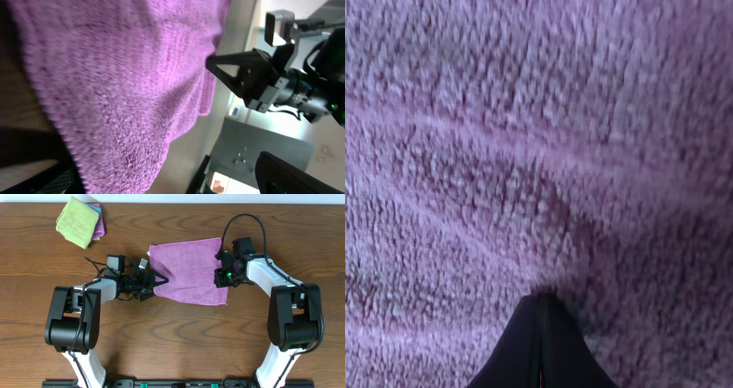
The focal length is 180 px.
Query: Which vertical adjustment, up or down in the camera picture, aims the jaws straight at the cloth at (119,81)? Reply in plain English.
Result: Move the hand up.
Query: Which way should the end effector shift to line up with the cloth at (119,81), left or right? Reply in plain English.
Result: Left, I think.
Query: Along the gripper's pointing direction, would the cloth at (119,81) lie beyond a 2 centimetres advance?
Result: yes
